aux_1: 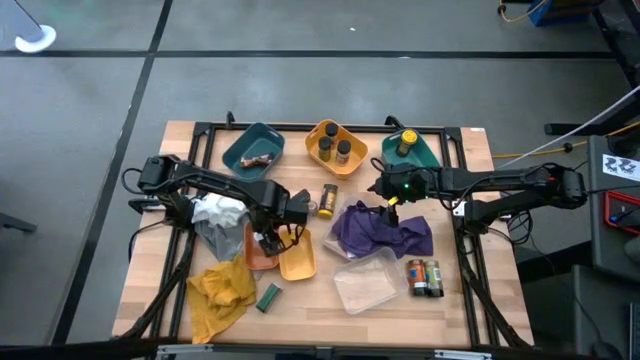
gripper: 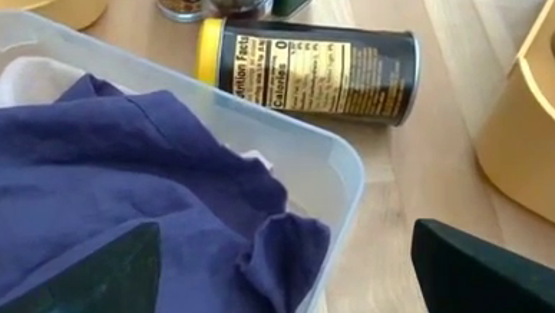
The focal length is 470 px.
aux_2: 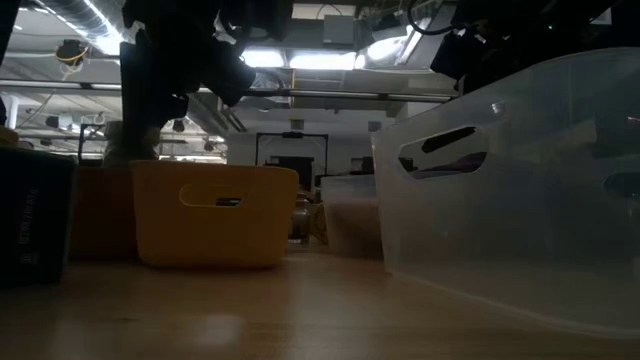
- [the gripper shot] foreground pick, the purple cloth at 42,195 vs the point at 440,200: The purple cloth at 42,195
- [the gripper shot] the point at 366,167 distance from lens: 25.9 centimetres
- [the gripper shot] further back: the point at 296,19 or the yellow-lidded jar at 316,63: The point at 296,19
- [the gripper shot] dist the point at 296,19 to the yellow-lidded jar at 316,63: 8.2 centimetres
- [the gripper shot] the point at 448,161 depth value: 26.3 centimetres
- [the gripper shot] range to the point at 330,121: 26.8 centimetres
